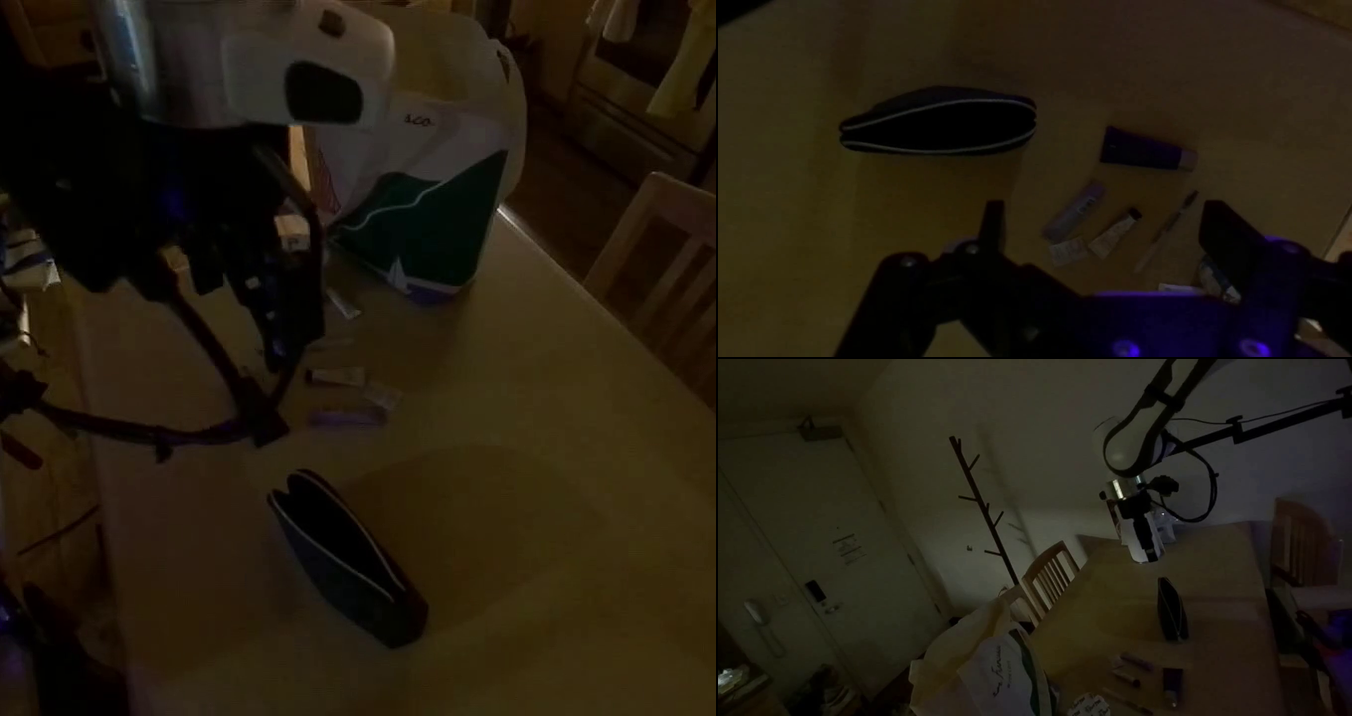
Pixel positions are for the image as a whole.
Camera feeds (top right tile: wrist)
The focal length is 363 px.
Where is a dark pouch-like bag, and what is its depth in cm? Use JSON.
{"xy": [939, 126], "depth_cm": 32.5}
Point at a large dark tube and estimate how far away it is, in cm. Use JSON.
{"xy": [1141, 149], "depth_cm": 46.0}
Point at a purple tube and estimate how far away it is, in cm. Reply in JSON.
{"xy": [1074, 212], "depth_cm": 48.2}
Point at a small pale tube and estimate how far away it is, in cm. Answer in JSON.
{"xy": [1111, 235], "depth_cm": 49.2}
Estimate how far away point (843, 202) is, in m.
0.464
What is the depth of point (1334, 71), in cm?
46.0
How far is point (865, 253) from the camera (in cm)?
48.6
